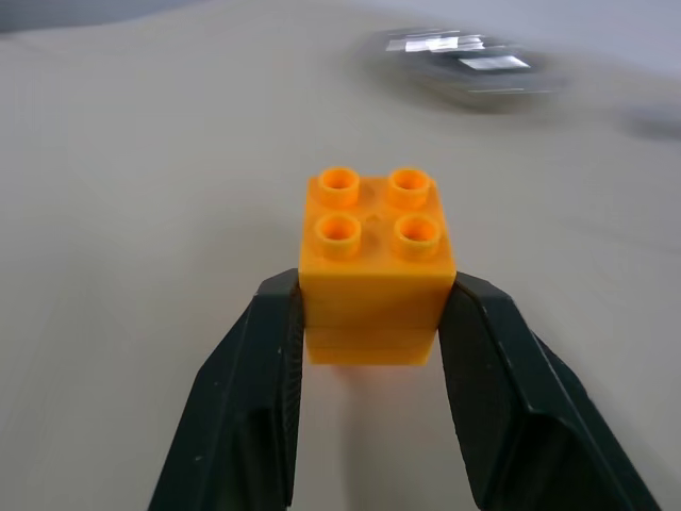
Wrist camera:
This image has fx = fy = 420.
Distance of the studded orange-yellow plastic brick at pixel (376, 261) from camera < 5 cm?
No
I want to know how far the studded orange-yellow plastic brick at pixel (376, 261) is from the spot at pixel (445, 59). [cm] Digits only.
32
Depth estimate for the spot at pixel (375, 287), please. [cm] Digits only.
9
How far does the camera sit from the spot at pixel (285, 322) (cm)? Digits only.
7
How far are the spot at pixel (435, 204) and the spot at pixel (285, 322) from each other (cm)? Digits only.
5
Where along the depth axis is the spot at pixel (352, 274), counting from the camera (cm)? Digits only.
8
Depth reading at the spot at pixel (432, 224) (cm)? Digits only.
9
